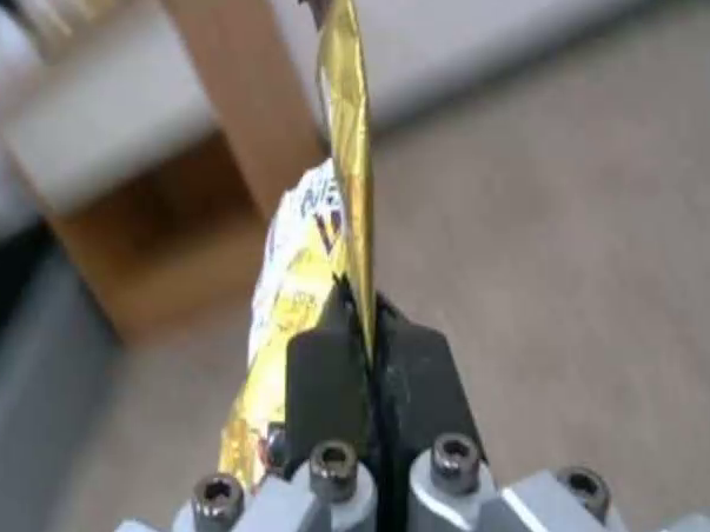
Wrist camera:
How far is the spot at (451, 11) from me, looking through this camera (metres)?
It's about 1.079 m away.

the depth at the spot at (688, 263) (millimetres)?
It's about 678 mm away.

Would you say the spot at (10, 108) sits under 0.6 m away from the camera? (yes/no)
no

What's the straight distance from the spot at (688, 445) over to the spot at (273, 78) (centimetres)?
About 78.9 cm.

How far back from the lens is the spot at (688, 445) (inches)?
21.4 in, roughly.

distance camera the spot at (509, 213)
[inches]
I'd estimate 34.4 in.

